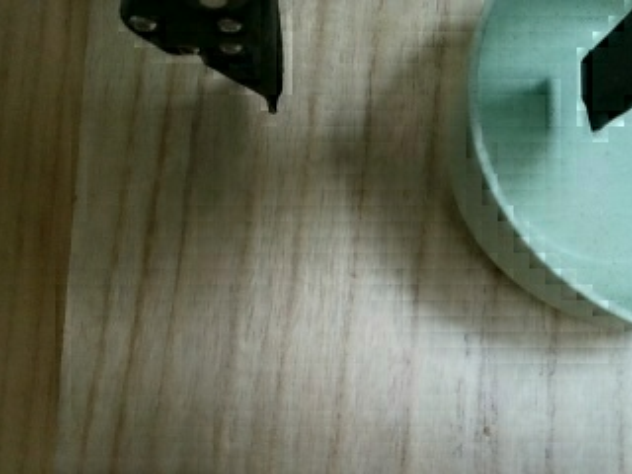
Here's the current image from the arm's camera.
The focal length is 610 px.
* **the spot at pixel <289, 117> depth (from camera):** 19.9 centimeters
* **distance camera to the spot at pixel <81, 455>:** 18.1 centimeters
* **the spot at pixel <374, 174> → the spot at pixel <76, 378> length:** 11.2 centimeters
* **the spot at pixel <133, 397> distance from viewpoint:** 18.4 centimeters
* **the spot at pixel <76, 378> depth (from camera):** 18.5 centimeters
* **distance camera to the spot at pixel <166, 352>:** 18.7 centimeters
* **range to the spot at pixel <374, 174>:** 19.6 centimeters
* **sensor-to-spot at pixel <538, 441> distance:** 18.4 centimeters
